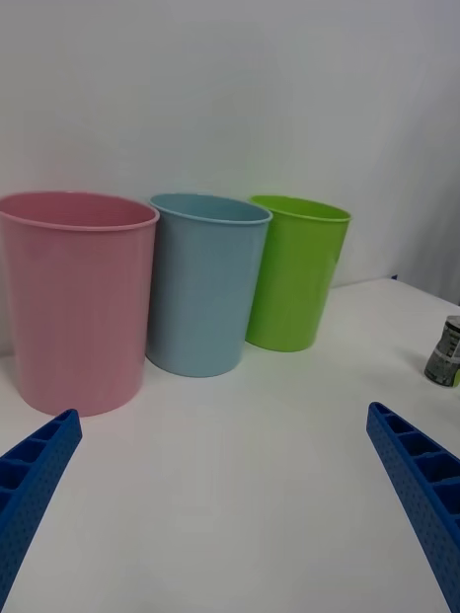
What's the z-distance of point (262, 160) from the camera?
Answer: ~649 millimetres
what is distance of point (90, 429) to the camera
Answer: ~415 millimetres
depth check: point (38, 403) beyond point (308, 328)?
Answer: No
